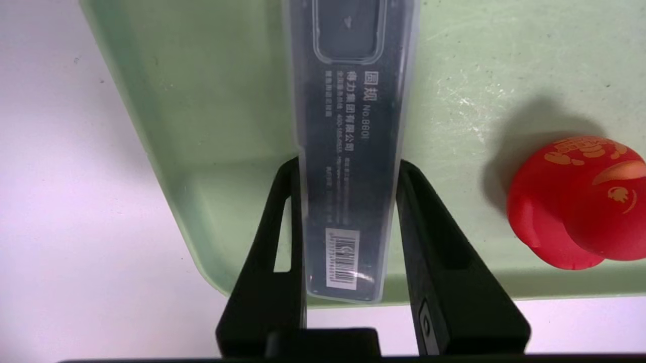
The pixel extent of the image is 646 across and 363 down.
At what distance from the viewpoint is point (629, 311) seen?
17.5 centimetres

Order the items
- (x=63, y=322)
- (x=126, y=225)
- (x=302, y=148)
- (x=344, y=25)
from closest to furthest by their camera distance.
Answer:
(x=344, y=25), (x=302, y=148), (x=126, y=225), (x=63, y=322)

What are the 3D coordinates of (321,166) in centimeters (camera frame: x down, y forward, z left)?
(-0.4, 10.6, 0.0)

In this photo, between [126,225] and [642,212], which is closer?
[642,212]

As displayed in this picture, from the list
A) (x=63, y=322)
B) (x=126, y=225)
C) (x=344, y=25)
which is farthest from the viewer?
(x=63, y=322)

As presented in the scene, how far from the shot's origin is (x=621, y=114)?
114 millimetres

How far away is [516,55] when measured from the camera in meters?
0.10

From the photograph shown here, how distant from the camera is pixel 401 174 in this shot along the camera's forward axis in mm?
109

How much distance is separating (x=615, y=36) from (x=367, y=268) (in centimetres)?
11.2

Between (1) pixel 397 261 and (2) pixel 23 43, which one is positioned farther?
(1) pixel 397 261

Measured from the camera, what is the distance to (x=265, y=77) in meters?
0.11

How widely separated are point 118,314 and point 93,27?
0.522 feet

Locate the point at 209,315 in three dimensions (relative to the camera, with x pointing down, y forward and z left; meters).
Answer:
(0.078, 0.185, 0.063)

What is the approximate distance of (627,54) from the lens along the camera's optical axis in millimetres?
103

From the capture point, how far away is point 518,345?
63 mm

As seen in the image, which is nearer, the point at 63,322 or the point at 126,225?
the point at 126,225

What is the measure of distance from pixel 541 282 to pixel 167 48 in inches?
7.44

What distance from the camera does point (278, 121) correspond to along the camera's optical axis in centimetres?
11.8

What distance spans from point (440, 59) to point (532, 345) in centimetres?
18.9

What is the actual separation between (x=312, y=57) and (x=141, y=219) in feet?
0.36

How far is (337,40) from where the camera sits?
0.282 feet

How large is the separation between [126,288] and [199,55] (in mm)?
135

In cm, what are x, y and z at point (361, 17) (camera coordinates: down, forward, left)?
(-4.2, 8.3, -1.1)
